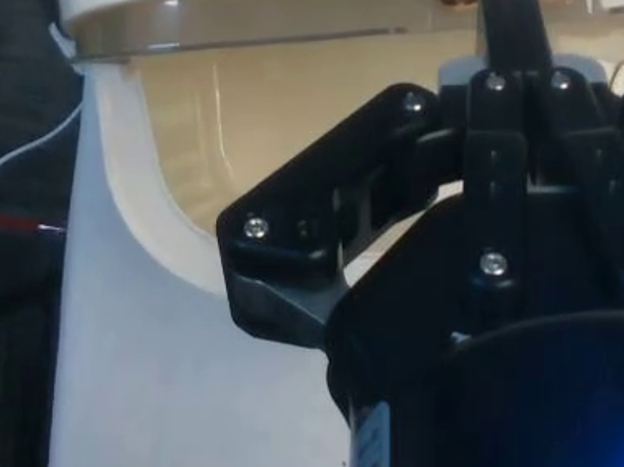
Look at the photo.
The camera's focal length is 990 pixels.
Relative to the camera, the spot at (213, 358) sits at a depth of 60.9 cm.
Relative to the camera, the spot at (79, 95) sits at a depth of 143.1 cm.
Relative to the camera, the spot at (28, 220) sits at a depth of 146.9 cm.
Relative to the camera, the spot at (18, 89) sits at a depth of 144.5 cm.
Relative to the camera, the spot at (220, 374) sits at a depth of 60.9 cm.
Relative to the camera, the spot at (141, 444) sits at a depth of 62.2 cm.
